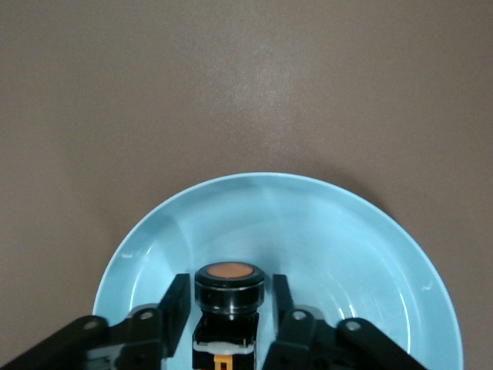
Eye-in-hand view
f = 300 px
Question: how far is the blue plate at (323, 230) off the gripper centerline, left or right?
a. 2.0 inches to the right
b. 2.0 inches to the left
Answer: a

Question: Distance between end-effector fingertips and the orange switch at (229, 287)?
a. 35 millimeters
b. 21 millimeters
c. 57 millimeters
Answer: a

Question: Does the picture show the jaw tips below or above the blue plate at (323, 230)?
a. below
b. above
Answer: a

